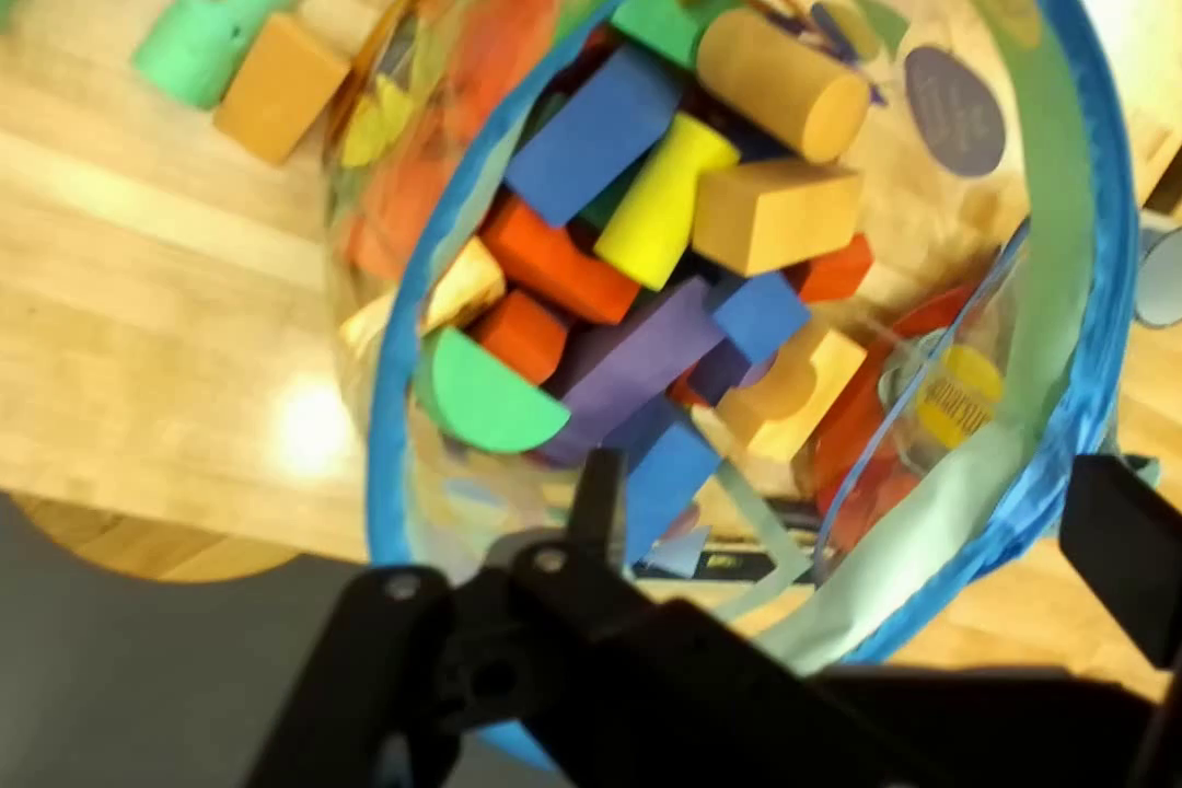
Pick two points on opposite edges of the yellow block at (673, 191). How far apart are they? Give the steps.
Actual size ≈ 7.6 cm
Endpoints: (623, 272), (712, 129)
Size in pixels = √((712 - 623)² + (272 - 129)²) = 168 px
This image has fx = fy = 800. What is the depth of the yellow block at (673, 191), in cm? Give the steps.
Distance = focal length · actual size / size in pixels = 800 · 7.6 / 168 = 36.2 cm
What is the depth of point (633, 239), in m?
0.37
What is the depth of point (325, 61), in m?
0.38
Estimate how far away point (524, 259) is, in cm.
38.5
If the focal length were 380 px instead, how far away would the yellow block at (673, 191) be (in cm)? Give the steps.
Distance = focal length · actual size / size in pixels = 380 · 7.6 / 168 = 17.2 cm
